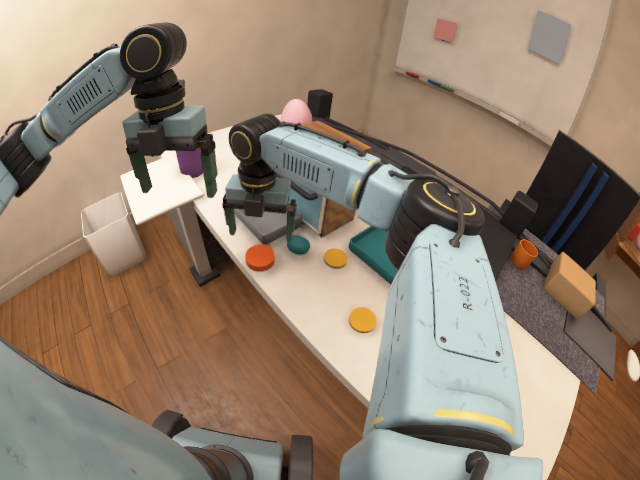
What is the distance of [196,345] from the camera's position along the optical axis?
1.18 meters

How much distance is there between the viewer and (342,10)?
1.69 m

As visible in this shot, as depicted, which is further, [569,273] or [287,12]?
[287,12]

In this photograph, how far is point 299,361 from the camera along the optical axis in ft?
3.93

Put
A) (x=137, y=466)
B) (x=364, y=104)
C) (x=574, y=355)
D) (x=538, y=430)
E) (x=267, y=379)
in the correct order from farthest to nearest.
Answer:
(x=364, y=104) > (x=267, y=379) > (x=574, y=355) > (x=538, y=430) > (x=137, y=466)

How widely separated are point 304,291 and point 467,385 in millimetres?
462

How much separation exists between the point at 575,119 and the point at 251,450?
8.448 ft

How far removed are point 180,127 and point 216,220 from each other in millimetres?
418

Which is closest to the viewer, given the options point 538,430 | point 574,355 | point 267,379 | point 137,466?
point 137,466

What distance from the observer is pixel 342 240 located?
680mm

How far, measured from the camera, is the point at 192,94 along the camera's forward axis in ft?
4.75

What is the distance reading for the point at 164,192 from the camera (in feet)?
2.37

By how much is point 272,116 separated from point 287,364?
110.3 cm

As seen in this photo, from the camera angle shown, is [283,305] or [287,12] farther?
[287,12]

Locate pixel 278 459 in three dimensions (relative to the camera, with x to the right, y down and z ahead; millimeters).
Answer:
(-121, 640, 614)

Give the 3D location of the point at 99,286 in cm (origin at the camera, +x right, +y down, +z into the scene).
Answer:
(-135.6, 28.6, 128.9)

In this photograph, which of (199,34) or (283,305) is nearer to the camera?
(283,305)

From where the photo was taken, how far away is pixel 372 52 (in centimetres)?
221.5

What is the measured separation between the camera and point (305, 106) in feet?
3.21

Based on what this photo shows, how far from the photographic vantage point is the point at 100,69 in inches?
8.10

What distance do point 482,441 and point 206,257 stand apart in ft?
4.76

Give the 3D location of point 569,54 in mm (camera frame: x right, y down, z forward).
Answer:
(1720, -1279, 1001)

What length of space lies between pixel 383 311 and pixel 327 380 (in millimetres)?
783
